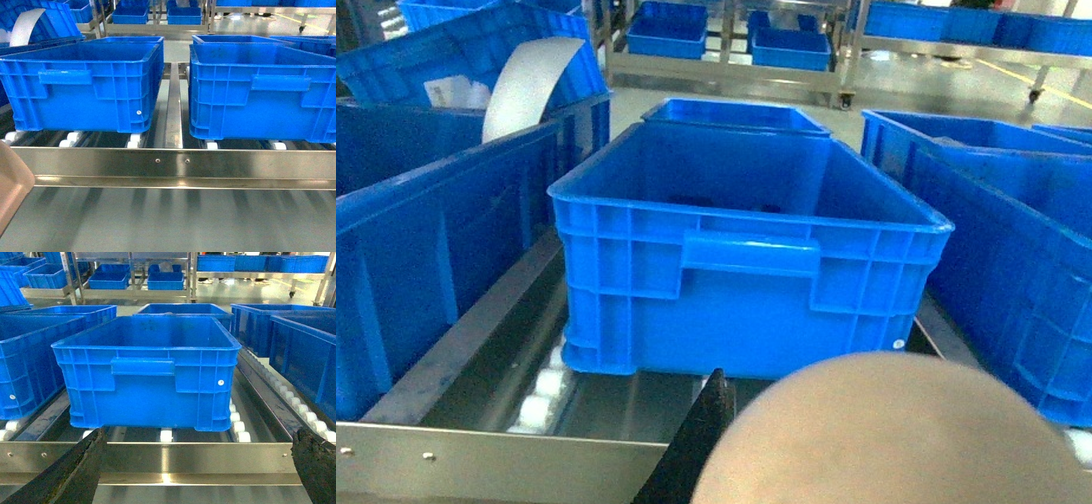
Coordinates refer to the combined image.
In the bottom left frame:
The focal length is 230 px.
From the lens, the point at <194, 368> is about 37.5 centimeters away.
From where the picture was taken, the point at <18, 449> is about 38.5 centimeters away.
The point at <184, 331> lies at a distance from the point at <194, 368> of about 42.2 centimeters.
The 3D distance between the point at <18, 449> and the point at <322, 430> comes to 56.9 centimeters.
